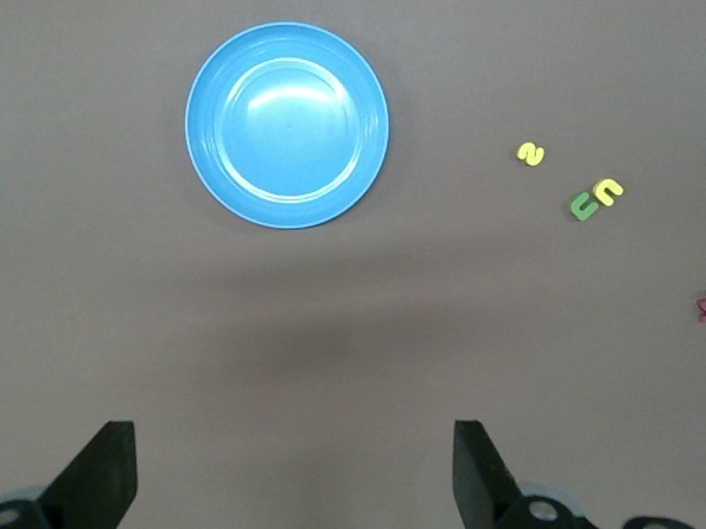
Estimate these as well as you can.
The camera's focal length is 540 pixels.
Measured at the fingertips, my distance to the blue plate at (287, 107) is 0.418m.
